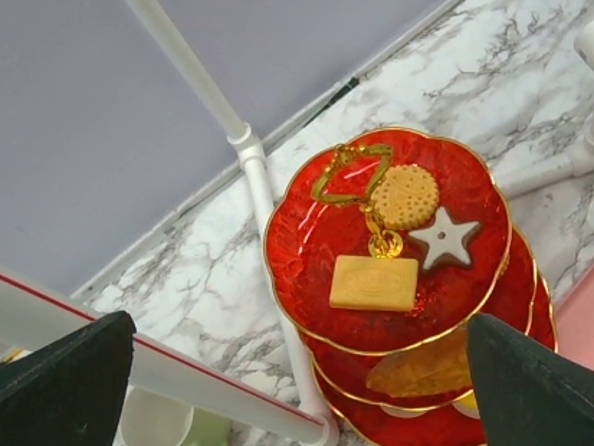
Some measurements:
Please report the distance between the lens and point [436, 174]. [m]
about 0.387 meters
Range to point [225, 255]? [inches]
about 27.6 inches
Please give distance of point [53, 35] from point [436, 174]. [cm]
about 38.2 centimeters
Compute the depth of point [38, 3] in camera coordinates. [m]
about 0.515 meters
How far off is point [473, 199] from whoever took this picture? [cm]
about 36.3 centimeters
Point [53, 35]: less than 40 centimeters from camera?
no
